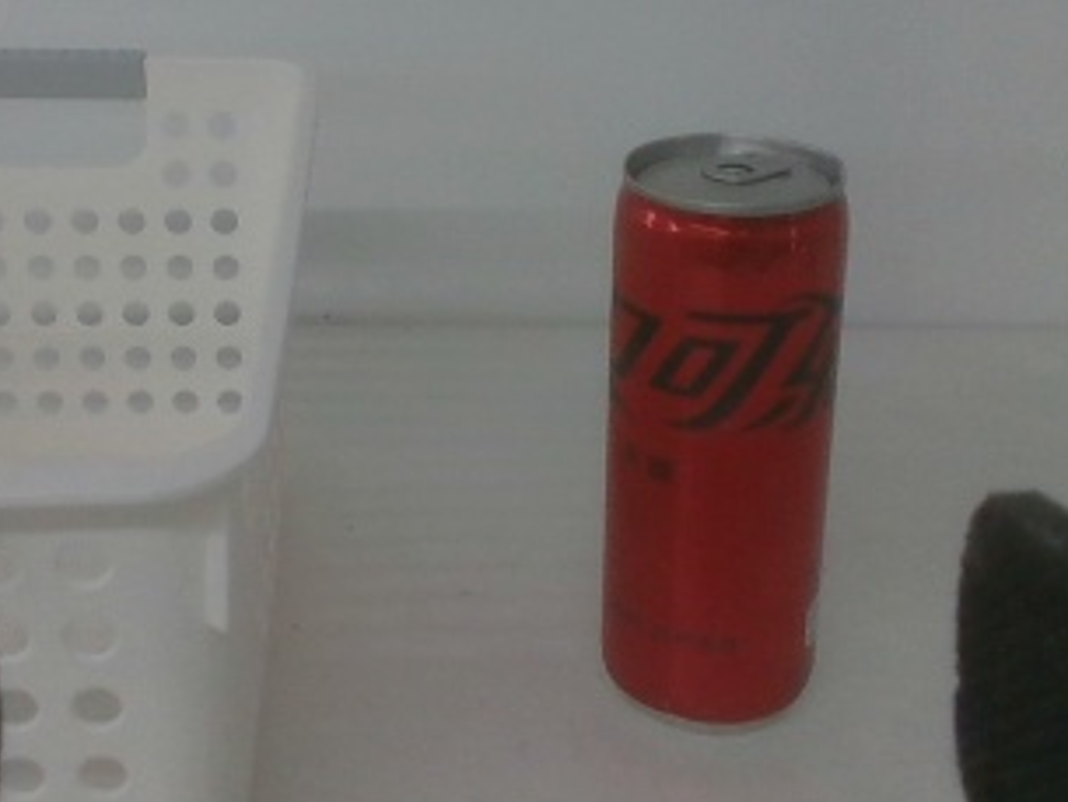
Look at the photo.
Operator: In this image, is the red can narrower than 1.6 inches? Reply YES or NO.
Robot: NO
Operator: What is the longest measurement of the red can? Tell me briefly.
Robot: In real life, the red can is about 5.9 inches long.
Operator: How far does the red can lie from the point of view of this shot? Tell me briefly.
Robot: Measured from the camera, the red can is 13.9 inches away.
